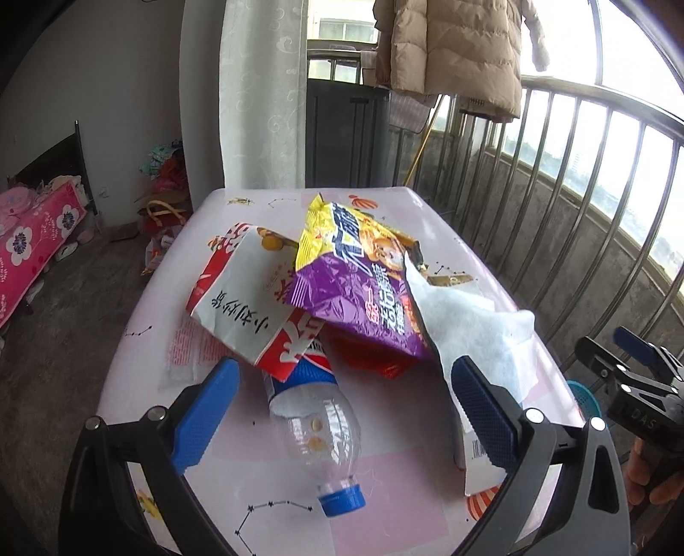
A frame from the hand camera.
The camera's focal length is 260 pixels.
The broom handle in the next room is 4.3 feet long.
Is the blue cap at (x=342, y=501) nearer the camera than the purple-and-yellow crinkled snack bag at (x=351, y=278), or is it the reverse? Answer: blue cap
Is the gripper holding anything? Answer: No, its jaws are open and it doesn't appear to be gripping anything.
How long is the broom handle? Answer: 4.3 feet
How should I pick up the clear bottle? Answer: Gently around its body, without crushing it.
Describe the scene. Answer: A pile of packaging, a clear plastic bottle and a thin white sheet lie on a pale, patterned tabletop in front of an open gripper. Behind it are a light curtain, metal railings and a hanging beige puffer jacket. A hand holding part of another device shows at the right edge.
